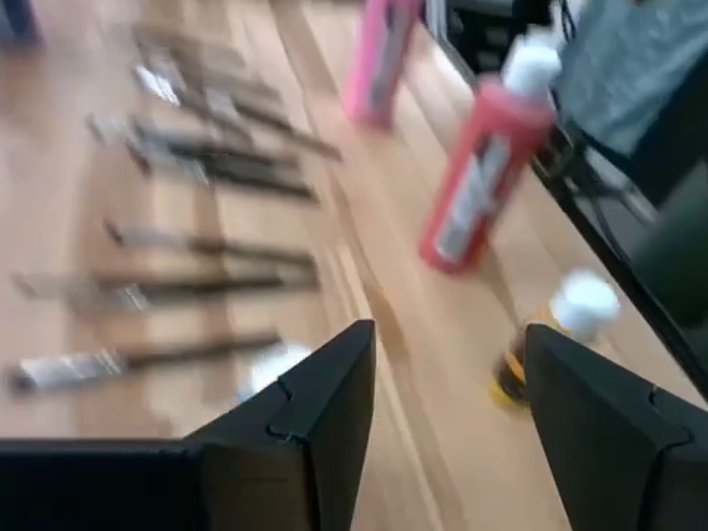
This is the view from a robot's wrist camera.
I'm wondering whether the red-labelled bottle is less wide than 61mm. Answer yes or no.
yes
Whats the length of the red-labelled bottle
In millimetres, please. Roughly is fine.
~167mm
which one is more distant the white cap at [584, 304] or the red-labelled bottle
the red-labelled bottle
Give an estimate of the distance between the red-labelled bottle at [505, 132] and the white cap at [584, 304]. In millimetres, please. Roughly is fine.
~113mm
